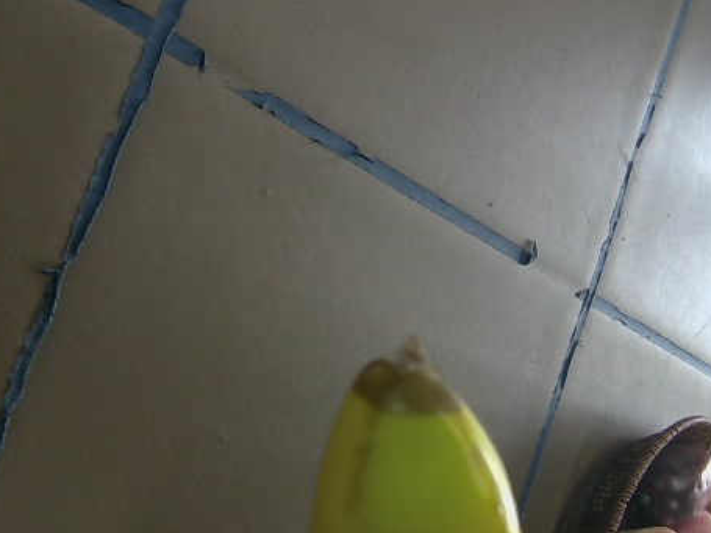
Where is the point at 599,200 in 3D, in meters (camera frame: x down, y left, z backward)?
(-0.051, -0.188, -0.561)

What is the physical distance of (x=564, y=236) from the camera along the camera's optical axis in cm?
53.9

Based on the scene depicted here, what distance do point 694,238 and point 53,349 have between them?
58.0cm

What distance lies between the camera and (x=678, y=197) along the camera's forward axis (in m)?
0.644

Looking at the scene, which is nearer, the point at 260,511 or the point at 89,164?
the point at 89,164

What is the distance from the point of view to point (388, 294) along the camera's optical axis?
431 millimetres

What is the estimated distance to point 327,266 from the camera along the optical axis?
397mm

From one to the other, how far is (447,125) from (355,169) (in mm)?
76

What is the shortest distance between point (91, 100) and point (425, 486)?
20.4 cm

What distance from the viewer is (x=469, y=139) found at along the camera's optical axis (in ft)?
1.494

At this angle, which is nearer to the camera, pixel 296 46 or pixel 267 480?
pixel 296 46

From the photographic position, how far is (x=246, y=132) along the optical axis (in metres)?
0.352

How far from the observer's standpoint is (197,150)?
337mm

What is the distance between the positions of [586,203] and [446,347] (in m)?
0.172

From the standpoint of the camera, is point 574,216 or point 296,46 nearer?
point 296,46

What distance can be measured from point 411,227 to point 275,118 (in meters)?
0.115

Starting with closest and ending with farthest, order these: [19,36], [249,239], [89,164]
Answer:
[19,36] → [89,164] → [249,239]

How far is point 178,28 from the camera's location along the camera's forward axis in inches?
12.65

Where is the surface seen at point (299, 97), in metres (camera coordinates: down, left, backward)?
(-0.086, 0.028, -0.368)

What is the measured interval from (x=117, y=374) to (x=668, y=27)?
19.93 inches

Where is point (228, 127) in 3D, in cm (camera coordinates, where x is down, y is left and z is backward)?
(-6.6, 6.0, -34.5)

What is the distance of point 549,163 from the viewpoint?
20.21 inches

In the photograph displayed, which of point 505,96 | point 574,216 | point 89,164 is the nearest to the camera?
point 89,164
